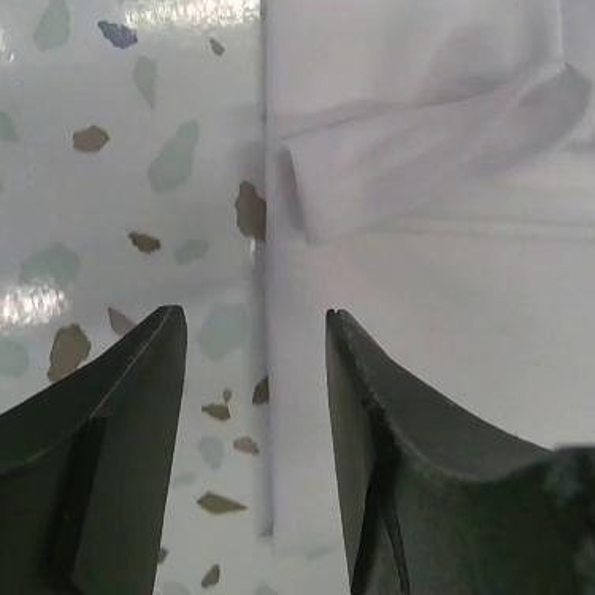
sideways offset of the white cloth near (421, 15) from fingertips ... 5.1 centimetres right
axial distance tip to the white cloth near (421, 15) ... 9.9 centimetres
